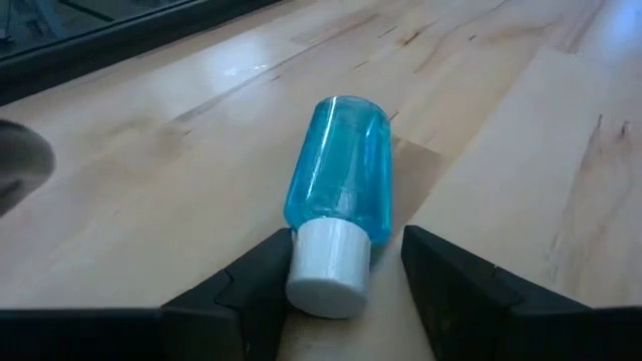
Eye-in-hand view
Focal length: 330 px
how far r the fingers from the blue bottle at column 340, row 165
27 mm.
